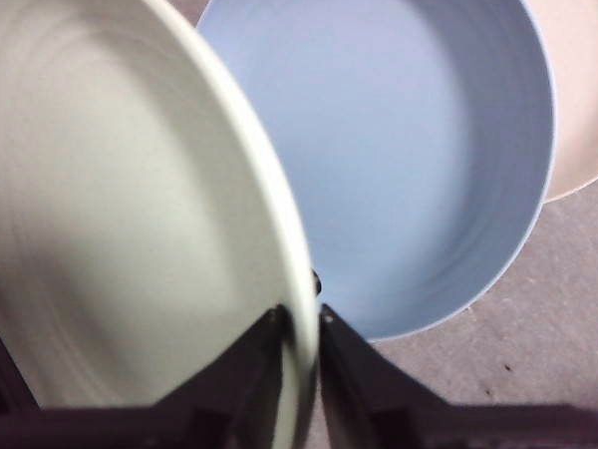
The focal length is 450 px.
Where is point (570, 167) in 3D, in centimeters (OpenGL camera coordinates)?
(17.5, 3.7, -29.3)

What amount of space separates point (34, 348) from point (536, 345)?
0.992ft

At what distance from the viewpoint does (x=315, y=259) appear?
0.25 metres

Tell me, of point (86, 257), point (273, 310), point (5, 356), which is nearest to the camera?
point (273, 310)

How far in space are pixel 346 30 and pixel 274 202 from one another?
0.14 metres

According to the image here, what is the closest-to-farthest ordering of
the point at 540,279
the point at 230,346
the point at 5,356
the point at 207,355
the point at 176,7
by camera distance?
the point at 230,346, the point at 207,355, the point at 5,356, the point at 540,279, the point at 176,7

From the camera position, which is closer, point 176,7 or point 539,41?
point 539,41

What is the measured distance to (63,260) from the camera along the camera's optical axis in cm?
18.9

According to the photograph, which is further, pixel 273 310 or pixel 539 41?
pixel 539 41

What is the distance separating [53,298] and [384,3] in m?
0.20

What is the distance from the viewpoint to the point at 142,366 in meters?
0.18

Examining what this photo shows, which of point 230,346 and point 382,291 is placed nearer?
point 230,346

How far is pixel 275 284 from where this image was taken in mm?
132

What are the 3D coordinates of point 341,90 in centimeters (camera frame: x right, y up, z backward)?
(2.2, 7.0, -23.5)

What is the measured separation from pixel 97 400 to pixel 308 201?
140 mm

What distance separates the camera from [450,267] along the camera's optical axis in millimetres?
203

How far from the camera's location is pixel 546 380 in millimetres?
298

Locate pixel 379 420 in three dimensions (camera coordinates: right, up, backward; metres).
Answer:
(0.013, -0.031, -0.071)

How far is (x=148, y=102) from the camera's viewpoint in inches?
5.89

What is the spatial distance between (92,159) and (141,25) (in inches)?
2.22

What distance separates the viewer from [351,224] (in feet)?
0.78

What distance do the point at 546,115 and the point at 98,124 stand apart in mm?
162

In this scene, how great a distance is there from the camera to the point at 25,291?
206 millimetres
